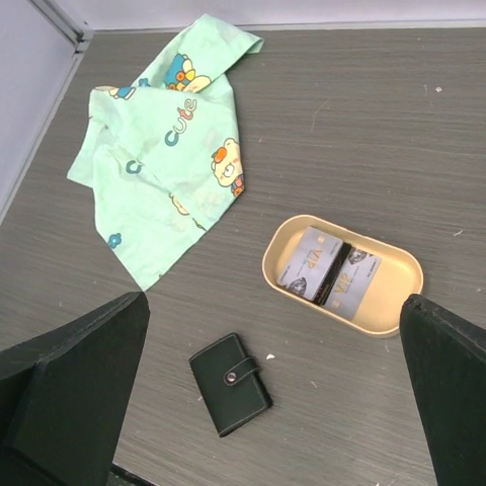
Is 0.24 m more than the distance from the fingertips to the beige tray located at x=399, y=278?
no
